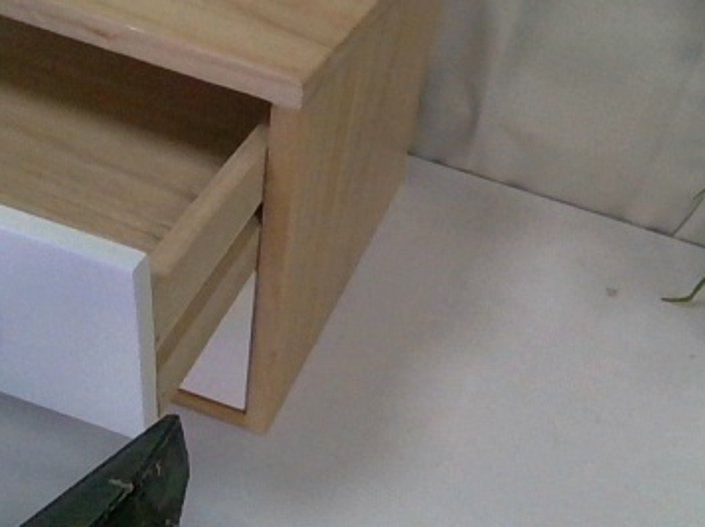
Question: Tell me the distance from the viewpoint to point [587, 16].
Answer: 509 mm

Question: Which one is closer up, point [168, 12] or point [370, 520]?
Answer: point [168, 12]

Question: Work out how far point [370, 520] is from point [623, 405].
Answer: 182 mm

